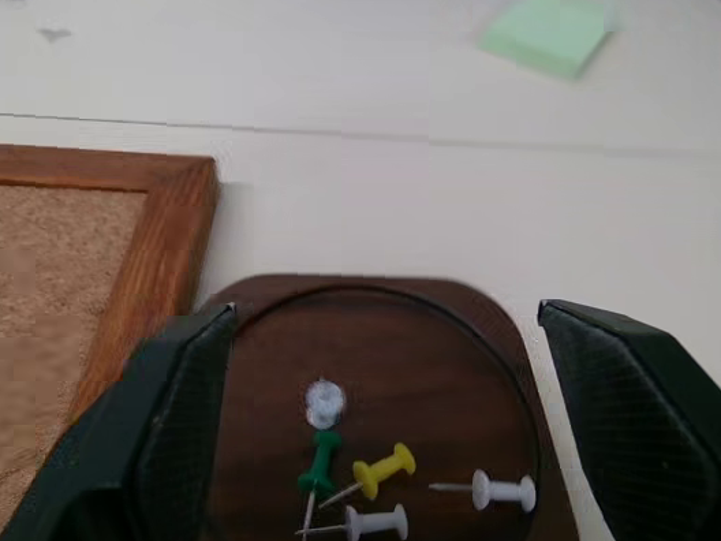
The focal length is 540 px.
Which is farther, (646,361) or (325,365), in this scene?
(325,365)

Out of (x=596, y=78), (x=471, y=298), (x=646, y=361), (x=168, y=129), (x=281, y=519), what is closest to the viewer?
(x=646, y=361)

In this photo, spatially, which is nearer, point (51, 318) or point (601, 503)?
point (601, 503)

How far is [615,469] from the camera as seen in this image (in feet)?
0.259

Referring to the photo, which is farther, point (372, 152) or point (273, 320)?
point (372, 152)

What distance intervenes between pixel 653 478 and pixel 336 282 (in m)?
0.110

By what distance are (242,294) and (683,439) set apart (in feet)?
0.393

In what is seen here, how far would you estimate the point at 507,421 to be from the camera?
0.476 feet

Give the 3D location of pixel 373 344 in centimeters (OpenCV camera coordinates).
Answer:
(0.4, 2.2, 15.7)

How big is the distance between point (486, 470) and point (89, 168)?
0.156 metres

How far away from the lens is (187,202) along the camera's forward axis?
0.172 metres

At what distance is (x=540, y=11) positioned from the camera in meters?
0.325

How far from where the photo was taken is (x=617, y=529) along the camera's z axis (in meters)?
0.079

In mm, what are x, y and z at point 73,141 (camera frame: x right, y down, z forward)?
(-115, -52, 209)

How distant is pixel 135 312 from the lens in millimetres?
144

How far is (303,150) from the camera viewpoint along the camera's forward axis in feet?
0.720

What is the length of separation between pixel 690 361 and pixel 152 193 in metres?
0.156

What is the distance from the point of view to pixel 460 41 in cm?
28.9

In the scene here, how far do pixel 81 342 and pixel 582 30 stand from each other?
313 mm

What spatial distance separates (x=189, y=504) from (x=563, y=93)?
10.33 inches

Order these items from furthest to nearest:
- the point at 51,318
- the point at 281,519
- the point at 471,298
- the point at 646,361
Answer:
the point at 471,298, the point at 51,318, the point at 281,519, the point at 646,361

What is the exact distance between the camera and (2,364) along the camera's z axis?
0.133 m

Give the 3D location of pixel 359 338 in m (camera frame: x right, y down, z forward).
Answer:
(0.000, 0.020, 0.158)
